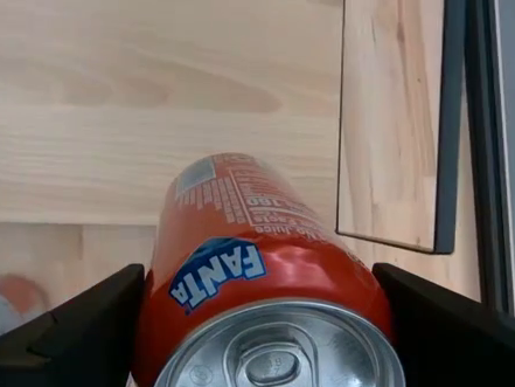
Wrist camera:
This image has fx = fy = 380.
(1) Hey, is the red Fanta can at pixel (259, 291) within 0.61 in of your fingertips right now? Return a boolean.
Solution: false
